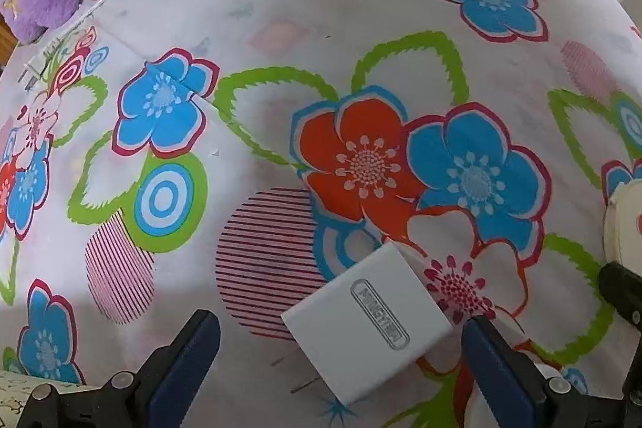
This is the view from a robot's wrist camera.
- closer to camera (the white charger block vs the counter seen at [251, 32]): white charger block
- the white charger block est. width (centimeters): 4.5
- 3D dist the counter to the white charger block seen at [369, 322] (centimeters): 17.1
